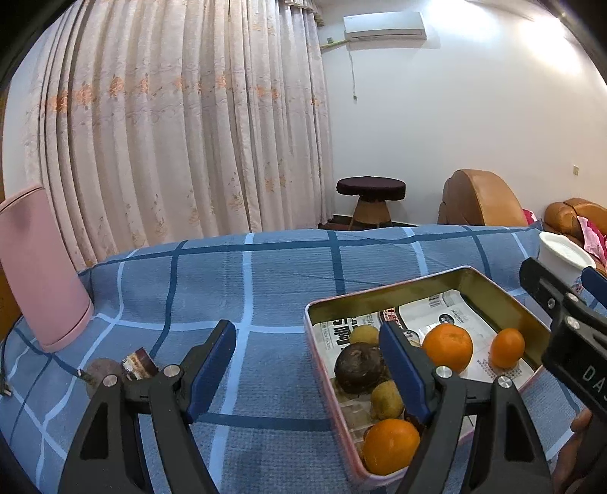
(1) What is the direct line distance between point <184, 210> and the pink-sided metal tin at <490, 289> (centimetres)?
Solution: about 121.6 centimetres
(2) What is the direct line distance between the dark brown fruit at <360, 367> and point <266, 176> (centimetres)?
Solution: about 158.9 centimetres
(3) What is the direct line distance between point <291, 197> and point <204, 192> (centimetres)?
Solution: about 89.1 centimetres
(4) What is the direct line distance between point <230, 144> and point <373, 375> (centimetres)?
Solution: about 130.6 centimetres
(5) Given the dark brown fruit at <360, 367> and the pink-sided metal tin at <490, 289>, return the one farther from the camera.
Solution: the pink-sided metal tin
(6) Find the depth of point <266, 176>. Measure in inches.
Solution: about 61.3 inches
